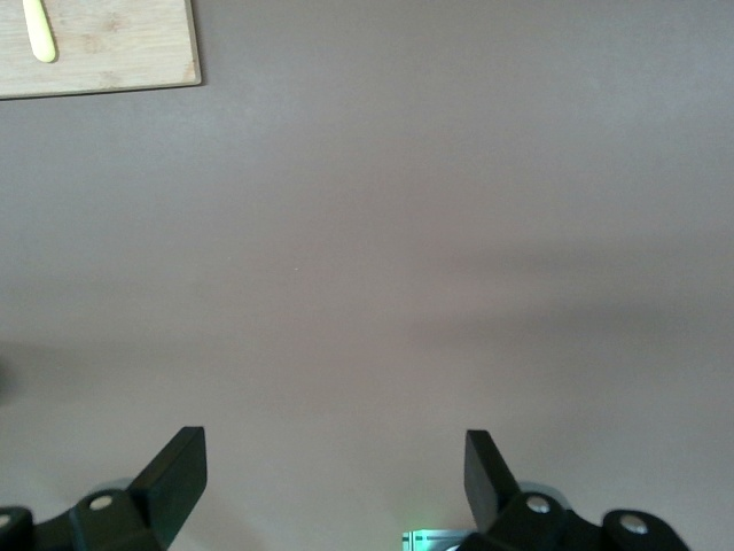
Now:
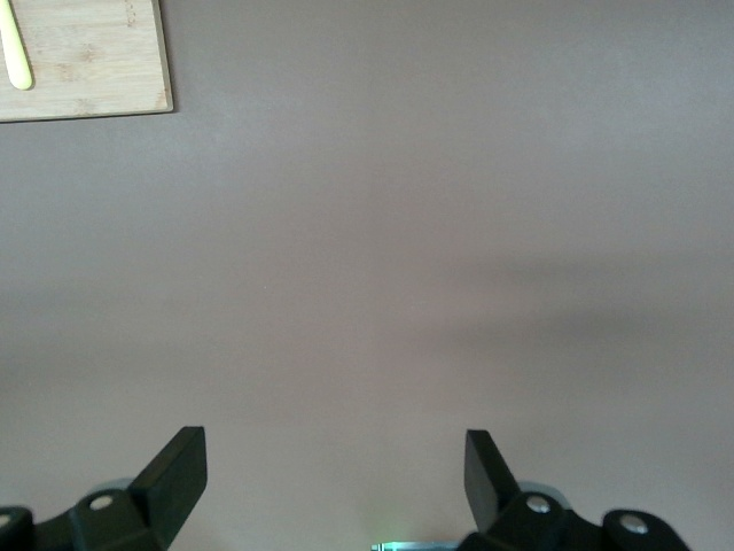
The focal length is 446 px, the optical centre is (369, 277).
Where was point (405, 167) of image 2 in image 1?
[444, 141]
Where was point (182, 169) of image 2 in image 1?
[211, 145]
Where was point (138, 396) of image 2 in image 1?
[165, 381]
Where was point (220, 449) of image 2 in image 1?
[249, 435]
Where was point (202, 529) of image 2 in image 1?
[231, 516]
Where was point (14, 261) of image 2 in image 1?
[39, 242]
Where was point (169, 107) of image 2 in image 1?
[197, 79]
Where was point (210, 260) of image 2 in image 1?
[239, 240]
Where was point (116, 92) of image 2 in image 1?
[142, 64]
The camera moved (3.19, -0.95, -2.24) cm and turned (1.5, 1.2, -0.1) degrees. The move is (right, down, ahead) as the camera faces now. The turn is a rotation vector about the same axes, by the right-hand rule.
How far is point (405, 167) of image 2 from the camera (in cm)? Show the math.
Same point in image 1: (444, 141)
Lens distortion: small
Without the rotation = (444, 141) rotated by (-1.5, -1.2, 0.1) degrees = (434, 154)
Parallax in x = 434 - 405 = 29 px
Pixels from centre = 434 - 369 = 65 px
Depth = (focal length * move right - pixels from centre * move ahead) / parallax = (446 * 3.19 - 65 * (-2.24)) / 29 = (1422.74 - (-145.6)) / 29 = 1568.34 / 29 = 54.1 cm
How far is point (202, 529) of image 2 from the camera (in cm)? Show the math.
Same point in image 1: (231, 516)
Lens distortion: small
Without the rotation = (231, 516) rotated by (-1.5, -1.2, 0.1) degrees = (218, 533)
Parallax in x = 218 - 202 = 16 px
Pixels from centre = 218 - 369 = -151 px
Depth = (focal length * move right - pixels from centre * move ahead) / parallax = (446 * 3.19 - (-151) * (-2.24)) / 16 = (1422.74 - 338.24) / 16 = 1084.5 / 16 = 67.8 cm
